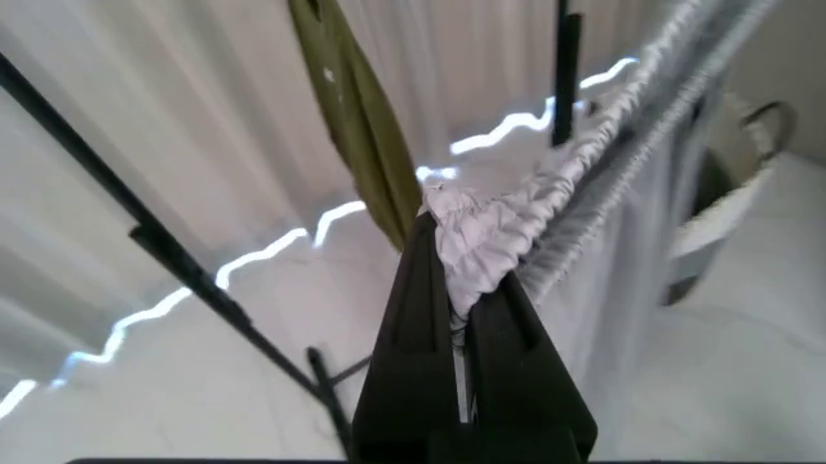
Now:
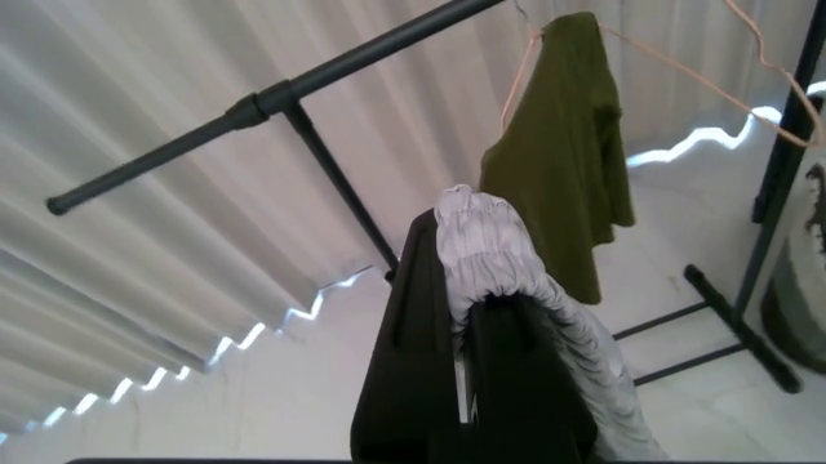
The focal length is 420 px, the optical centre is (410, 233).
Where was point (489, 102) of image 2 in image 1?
[302, 79]
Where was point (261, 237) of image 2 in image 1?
[14, 258]
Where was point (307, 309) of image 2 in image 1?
[98, 350]
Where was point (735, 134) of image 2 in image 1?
[539, 116]
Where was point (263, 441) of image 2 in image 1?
out of view
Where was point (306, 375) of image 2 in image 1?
[97, 434]
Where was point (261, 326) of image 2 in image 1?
[28, 383]
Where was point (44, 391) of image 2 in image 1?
out of view
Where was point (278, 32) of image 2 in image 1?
out of view
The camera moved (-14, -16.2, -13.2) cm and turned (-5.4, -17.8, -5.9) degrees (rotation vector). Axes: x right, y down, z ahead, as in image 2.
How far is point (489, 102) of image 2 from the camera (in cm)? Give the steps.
Match in image 1: (302, 79)
Lens distortion: small
With the camera's turn undone = (302, 79) rotated by (5.4, 17.8, 5.9) degrees = (452, 33)
Disparity in y = 33 − 102 = -69 px
Pixels from centre = 33 − 233 = -200 px
Depth = (focal length × move down − pixels from centre × move ahead) ÷ disparity = (420 × (-16.2) − (-200) × (-13.2)) ÷ (-69) = (-6804 − 2640) ÷ (-69) = -9444 ÷ (-69) = 136.9 cm
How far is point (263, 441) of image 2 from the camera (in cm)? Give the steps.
Match in image 1: out of view, so can't triangulate
Depth ≈ 147.7 cm
